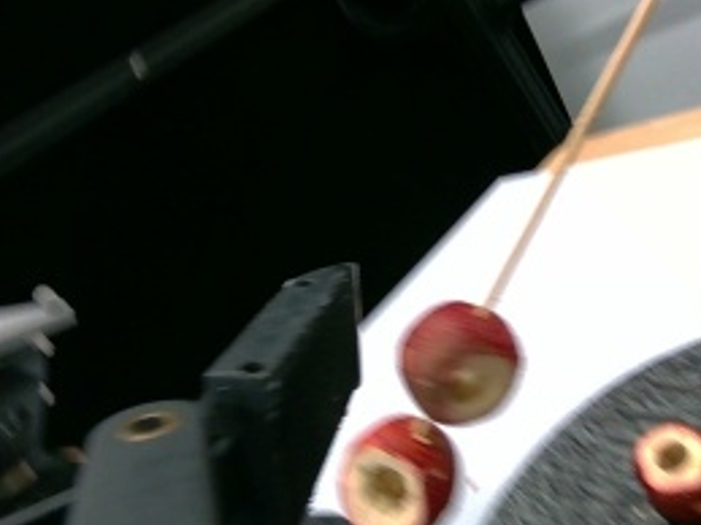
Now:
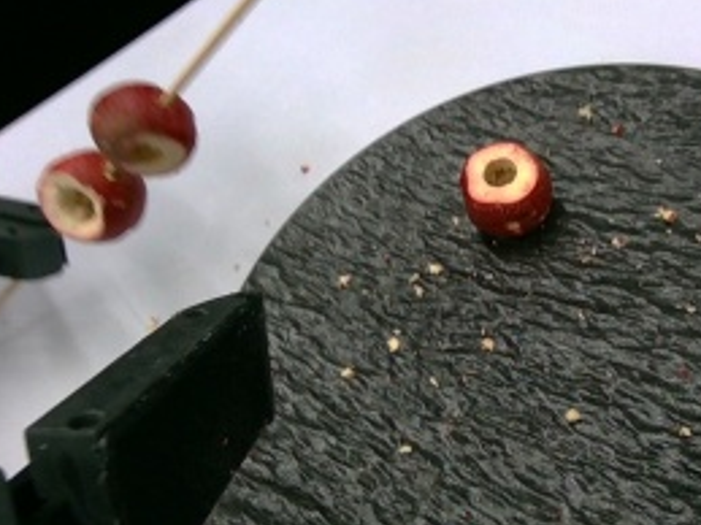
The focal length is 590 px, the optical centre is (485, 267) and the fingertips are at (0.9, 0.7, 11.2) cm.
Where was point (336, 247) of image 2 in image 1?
out of view
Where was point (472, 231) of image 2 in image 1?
[660, 522]
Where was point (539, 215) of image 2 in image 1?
out of view
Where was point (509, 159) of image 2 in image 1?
[678, 442]
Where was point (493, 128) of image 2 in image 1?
[652, 412]
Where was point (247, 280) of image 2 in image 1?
out of view
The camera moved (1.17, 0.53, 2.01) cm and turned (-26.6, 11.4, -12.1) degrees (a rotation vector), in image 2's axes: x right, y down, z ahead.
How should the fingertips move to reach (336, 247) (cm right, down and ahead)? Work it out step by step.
Match in image 1: out of view, so can't triangulate
Depth: about 21.0 cm
Right of the camera = (x - centre x) * depth / focal length = (336 - 485) * 21.0 / 590 = -5.3 cm
Down from the camera = (y - centre y) * depth / focal length = (247 - 267) * 21.0 / 590 = -0.7 cm
Offset = (right, down, depth) - fingertips = (-5.3, -0.7, 21.0) - (0.9, 0.7, 11.2) = (-6.2, -1.4, 9.8) cm
Between the fingers? no
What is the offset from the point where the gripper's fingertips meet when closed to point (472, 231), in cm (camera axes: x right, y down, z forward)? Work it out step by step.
Match in image 1: (660, 522)
Lens distortion: small
Without the rotation = (660, 522) rotated by (26.6, -11.4, 12.1) degrees = (504, 247)
Parallax in x = 504 - 472 = 32 px
Pixels from centre = 504 - 485 = 19 px
Depth = (focal length * move right - pixels from centre * move ahead) / parallax = (590 * 1.17 - 19 * 2.01) / 32 = (690.3 - 38.19) / 32 = 652.11 / 32 = 20.4 cm
Right of the camera = (x - centre x) * depth / focal length = (472 - 485) * 20.4 / 590 = -0.4 cm
Down from the camera = (y - centre y) * depth / focal length = (231 - 267) * 20.4 / 590 = -1.2 cm
Offset = (right, down, depth) - fingertips = (-0.4, -1.2, 20.4) - (0.9, 0.7, 11.2) = (-1.3, -1.9, 9.2) cm
Between the fingers? no
